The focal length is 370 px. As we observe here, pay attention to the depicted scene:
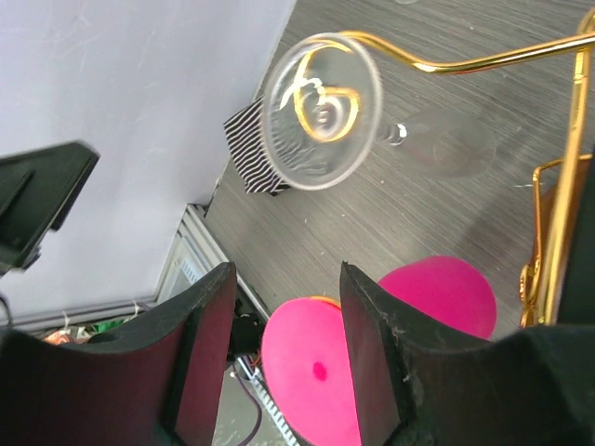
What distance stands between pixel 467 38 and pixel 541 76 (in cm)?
8.8

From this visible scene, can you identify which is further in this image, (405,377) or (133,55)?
(133,55)

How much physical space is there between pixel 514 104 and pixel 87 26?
525mm

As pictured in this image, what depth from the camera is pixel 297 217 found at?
0.561 meters

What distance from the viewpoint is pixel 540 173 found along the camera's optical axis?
0.337 meters

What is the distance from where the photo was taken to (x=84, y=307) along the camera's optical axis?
803 millimetres

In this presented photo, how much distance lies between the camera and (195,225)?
2.503 feet

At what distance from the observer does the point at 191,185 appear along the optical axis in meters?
0.758

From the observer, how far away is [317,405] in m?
0.184

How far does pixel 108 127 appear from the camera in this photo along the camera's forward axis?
0.582m

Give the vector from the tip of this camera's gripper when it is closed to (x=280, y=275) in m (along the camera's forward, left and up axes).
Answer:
(0.442, 0.018, -0.060)

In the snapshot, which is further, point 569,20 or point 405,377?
point 569,20

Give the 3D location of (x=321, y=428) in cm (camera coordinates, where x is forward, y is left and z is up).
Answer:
(18.1, -1.4, -10.1)

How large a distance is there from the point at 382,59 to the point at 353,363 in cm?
42.9

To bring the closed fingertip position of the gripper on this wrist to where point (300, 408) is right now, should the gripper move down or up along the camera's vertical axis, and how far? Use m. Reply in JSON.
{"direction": "down", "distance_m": 0.078}

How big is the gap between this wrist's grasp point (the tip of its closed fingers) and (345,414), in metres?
0.079

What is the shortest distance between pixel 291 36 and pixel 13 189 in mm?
468

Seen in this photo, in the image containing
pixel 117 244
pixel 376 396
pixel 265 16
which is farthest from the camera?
pixel 117 244

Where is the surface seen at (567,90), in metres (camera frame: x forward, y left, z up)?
(0.324, -0.246, 0.123)

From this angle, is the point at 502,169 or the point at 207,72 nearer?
the point at 502,169

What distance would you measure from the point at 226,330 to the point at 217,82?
59.6 cm

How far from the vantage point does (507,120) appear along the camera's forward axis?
35.8cm

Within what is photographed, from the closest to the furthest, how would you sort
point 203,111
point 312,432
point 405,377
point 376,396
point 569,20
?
point 405,377, point 376,396, point 312,432, point 569,20, point 203,111

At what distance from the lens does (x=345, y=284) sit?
135mm

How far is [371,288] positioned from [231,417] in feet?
2.256

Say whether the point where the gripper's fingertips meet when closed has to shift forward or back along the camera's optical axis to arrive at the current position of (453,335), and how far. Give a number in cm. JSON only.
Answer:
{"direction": "back", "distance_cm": 7.5}

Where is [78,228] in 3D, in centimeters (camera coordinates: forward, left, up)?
(67.1, 39.6, -0.2)
